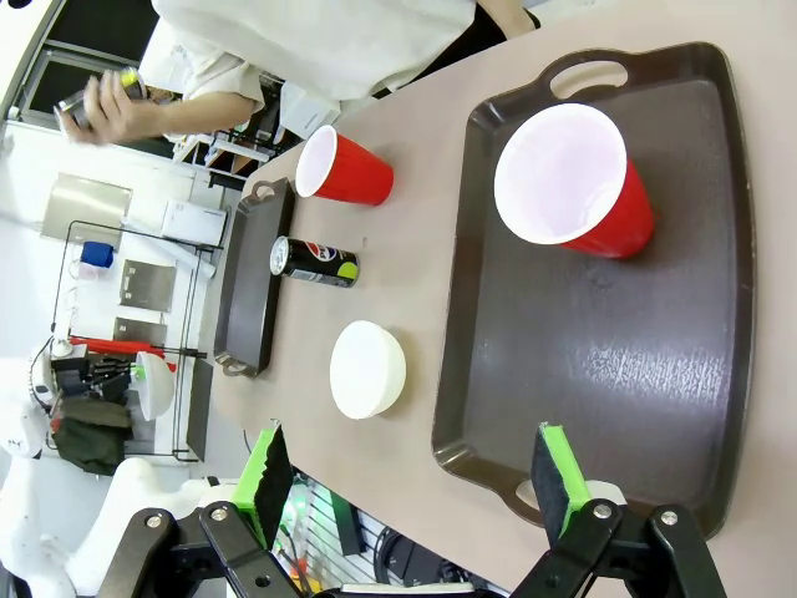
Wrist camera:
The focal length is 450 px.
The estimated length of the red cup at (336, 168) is 13.1 cm.
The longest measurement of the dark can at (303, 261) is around 12.2 cm.
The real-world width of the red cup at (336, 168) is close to 7.9 cm.
